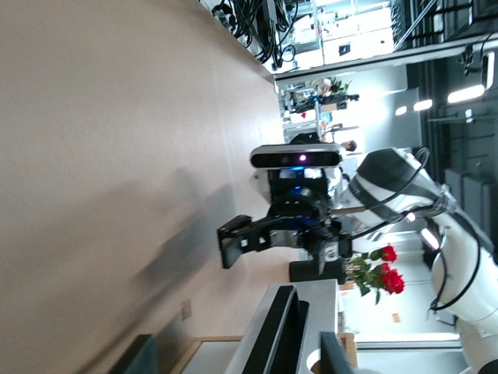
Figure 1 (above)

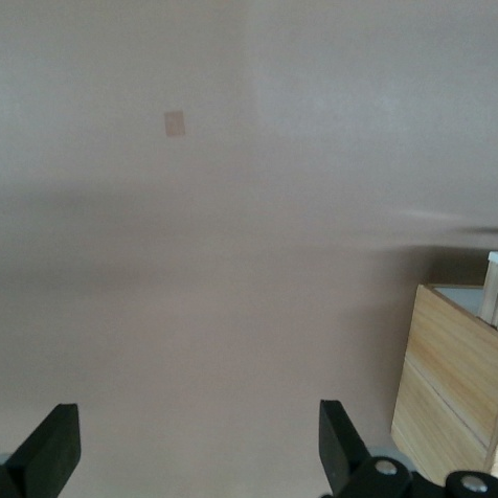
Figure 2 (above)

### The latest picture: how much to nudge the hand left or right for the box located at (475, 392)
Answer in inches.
10.9 inches to the right

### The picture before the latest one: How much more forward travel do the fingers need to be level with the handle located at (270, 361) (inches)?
1.8 inches

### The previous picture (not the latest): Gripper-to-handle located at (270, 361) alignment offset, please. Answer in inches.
0.7 inches to the right; 1.3 inches down

